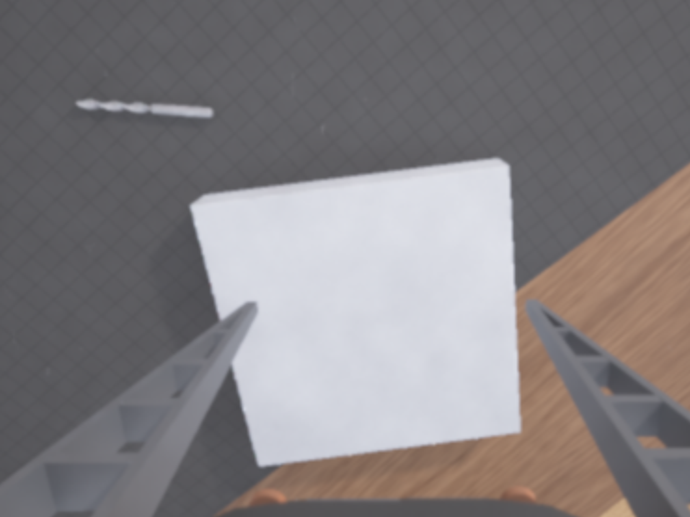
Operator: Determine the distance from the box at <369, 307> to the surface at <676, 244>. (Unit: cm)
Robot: 17.4 cm
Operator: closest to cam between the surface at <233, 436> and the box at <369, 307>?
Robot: The box at <369, 307>
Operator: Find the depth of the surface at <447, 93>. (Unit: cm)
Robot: 22.8 cm
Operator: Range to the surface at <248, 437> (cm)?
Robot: 30.9 cm
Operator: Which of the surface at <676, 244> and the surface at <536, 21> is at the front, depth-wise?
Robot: The surface at <536, 21>
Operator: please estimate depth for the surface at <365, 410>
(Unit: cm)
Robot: 27.2 cm
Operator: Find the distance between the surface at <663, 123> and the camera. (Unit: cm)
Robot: 22.7 cm
